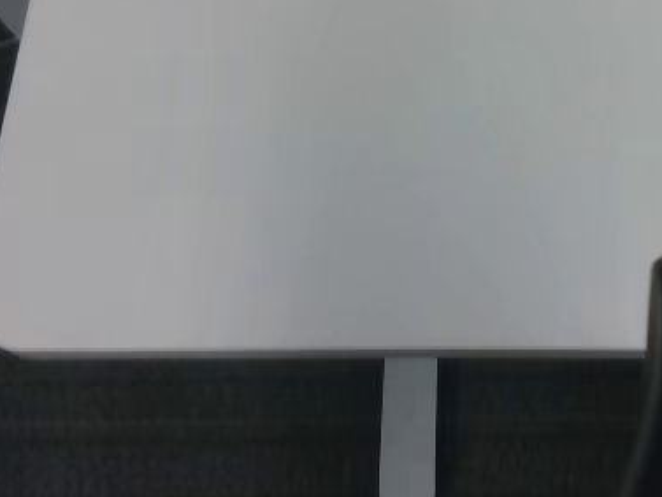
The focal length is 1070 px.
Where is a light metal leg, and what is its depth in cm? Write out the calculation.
Location: (410, 429)
Endpoints: (382, 427), (435, 429)
Apparent size = √((435 − 382)² + (429 − 427)²) = 53 px
Real size ≈ 6.2 cm
Depth = focal length × real size ÷ apparent size = 1070 × 6.2 ÷ 53 = 125.2 cm
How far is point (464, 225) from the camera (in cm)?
50.5
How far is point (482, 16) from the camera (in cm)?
55.2
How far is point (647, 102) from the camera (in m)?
0.527
